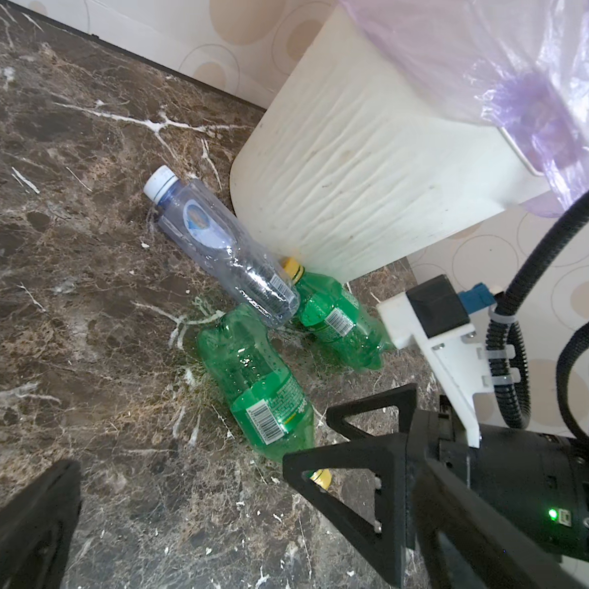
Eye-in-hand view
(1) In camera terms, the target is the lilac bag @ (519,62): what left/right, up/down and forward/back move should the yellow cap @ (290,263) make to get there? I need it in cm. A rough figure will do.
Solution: Right: 11 cm; up: 10 cm; back: 17 cm
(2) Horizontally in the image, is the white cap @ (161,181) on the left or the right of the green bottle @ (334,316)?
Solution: Left
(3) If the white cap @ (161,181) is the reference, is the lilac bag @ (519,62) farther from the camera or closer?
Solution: Closer
